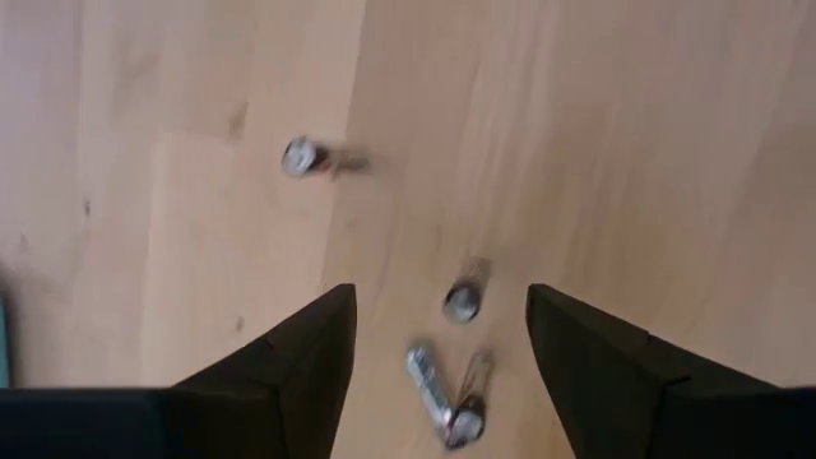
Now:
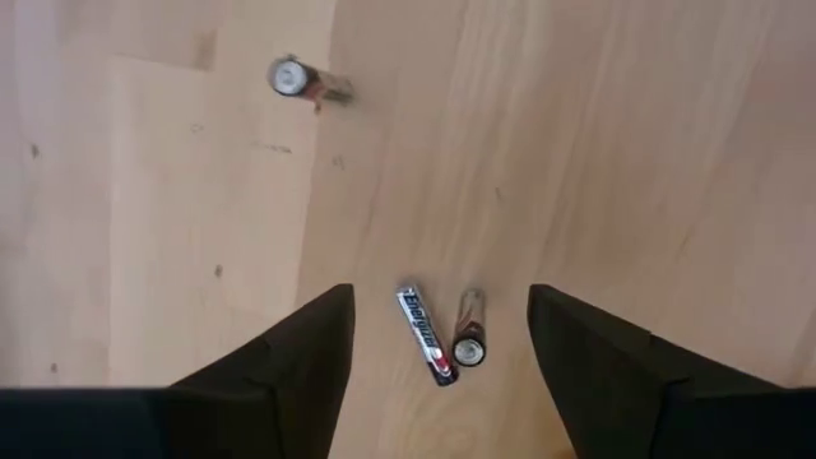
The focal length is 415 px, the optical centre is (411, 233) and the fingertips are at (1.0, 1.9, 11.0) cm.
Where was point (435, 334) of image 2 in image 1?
[445, 393]
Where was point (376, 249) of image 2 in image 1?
[389, 308]
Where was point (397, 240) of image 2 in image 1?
[408, 300]
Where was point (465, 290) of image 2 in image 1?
[474, 353]
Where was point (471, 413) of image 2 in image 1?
out of view
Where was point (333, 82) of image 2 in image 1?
[345, 155]
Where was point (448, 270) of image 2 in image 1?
[458, 332]
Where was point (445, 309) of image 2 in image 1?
[455, 371]
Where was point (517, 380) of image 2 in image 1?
[525, 445]
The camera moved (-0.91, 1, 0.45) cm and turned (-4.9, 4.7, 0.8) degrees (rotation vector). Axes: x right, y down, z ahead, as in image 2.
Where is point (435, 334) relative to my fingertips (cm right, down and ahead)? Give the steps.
Match in image 1: (445, 393)
Lens distortion: small
With the camera's turn undone = (445, 393) rotated by (4.9, -4.7, -0.8) degrees = (412, 353)
Parallax in x = 412 - 435 = -23 px
Pixels from centre = 412 - 411 = 1 px
Depth = (focal length * move right - pixels from centre * move ahead) / parallax = (415 * (-0.91) - 1 * 0.45) / (-23) = (-377.65 - 0.45) / (-23) = -378.1 / (-23) = 16.4 cm
Right of the camera = (x - centre x) * depth / focal length = (435 - 411) * 16.4 / 415 = 0.9 cm
Down from the camera = (y - centre y) * depth / focal length = (334 - 233) * 16.4 / 415 = 4.0 cm
From the fingertips = (right, down, depth) - fingertips = (0.9, 4.0, 16.4) - (1.0, 1.9, 11.0) = (-0.1, 2.1, 5.4) cm
Would the fingertips close on that exact spot? no
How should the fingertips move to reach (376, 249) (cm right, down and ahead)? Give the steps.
Match in image 1: (389, 308)
Lens distortion: small
With the camera's turn undone = (389, 308) rotated by (4.9, -4.7, -0.8) degrees = (356, 273)
Parallax in y = 273 - 249 = 24 px
Pixels from centre = 273 - 233 = 40 px
Depth = (focal length * move down - pixels from centre * move ahead) / parallax = (415 * 1 - 40 * 0.45) / 24 = (415 - 18) / 24 = 397 / 24 = 16.5 cm
Right of the camera = (x - centre x) * depth / focal length = (376 - 411) * 16.5 / 415 = -1.4 cm
Down from the camera = (y - centre y) * depth / focal length = (249 - 233) * 16.5 / 415 = 0.6 cm
From the fingertips = (right, down, depth) - fingertips = (-1.4, 0.6, 16.5) - (1.0, 1.9, 11.0) = (-2.4, -1.3, 5.5) cm
Would the fingertips close on that exact spot? no
